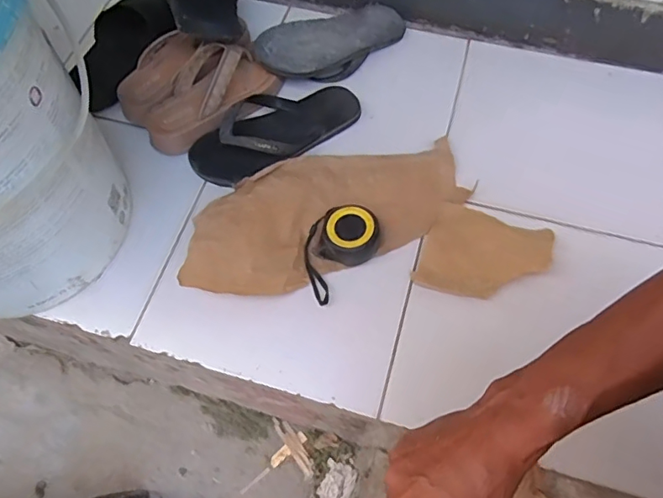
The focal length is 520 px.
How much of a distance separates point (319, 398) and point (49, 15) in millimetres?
756

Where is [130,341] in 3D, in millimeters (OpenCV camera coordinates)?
(-235, 108, 610)

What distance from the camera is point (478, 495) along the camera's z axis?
14.23 inches

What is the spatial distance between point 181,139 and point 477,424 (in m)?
0.534

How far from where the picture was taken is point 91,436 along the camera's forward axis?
2.461 feet

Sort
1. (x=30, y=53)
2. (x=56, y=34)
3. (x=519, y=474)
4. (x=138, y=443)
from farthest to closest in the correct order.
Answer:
1. (x=56, y=34)
2. (x=138, y=443)
3. (x=30, y=53)
4. (x=519, y=474)

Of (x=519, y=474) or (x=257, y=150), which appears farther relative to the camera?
(x=257, y=150)

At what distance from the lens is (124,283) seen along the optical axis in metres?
0.644

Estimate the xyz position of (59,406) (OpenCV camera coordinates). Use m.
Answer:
(-0.399, 0.231, 0.764)

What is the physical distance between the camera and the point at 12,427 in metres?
0.755

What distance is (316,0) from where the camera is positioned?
84.8 centimetres

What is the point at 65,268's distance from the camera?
0.598 metres

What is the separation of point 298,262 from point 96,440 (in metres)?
0.408

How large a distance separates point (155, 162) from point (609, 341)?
58.6 centimetres

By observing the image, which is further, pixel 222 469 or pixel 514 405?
pixel 222 469

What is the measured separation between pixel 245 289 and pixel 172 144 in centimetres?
24.5

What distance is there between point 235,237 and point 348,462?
339mm

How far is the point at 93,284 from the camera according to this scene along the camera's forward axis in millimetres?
641

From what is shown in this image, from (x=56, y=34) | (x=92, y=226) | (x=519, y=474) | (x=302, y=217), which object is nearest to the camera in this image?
(x=519, y=474)

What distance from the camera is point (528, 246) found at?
63.7cm

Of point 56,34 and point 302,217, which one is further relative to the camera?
point 56,34

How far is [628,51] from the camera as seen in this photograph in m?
0.767

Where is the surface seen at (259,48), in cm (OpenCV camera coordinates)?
(-10.2, -28.4, 73.9)
